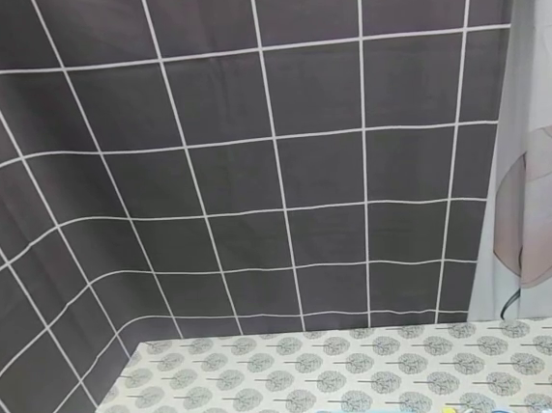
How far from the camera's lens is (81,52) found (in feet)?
1.939

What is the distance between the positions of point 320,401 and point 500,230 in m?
0.420

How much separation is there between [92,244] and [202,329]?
0.898ft

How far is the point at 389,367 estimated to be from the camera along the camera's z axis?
0.721 metres

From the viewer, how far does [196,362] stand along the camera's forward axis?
2.637ft

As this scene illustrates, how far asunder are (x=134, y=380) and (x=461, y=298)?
1.962 ft

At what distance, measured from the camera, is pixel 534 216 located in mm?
662

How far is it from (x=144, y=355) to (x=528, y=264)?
70.2cm

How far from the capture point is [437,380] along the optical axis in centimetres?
67.4

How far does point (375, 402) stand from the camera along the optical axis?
0.659m

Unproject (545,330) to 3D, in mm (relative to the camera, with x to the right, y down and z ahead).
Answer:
(459, 234, 729)

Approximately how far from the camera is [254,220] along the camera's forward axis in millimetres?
723

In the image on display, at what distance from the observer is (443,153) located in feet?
2.117

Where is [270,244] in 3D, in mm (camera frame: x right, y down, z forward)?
(-8, 71, 747)

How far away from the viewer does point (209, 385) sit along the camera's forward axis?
746 millimetres

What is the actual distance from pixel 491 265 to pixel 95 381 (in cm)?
69.4

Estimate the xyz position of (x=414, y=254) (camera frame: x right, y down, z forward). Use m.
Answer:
(0.230, 0.089, 0.733)

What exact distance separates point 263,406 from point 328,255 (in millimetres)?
289
